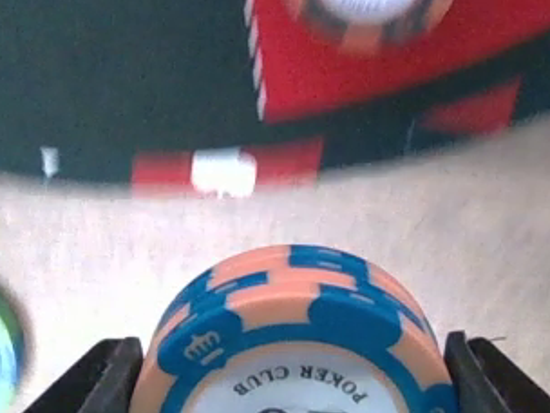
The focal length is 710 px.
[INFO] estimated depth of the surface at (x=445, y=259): 18 centimeters
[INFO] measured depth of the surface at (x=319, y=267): 9 centimeters
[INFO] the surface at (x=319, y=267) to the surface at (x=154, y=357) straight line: 2 centimeters
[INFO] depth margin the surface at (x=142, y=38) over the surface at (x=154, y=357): 8 centimeters
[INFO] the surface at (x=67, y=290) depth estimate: 18 centimeters
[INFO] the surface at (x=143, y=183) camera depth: 17 centimeters
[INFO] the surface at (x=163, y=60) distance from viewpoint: 17 centimeters
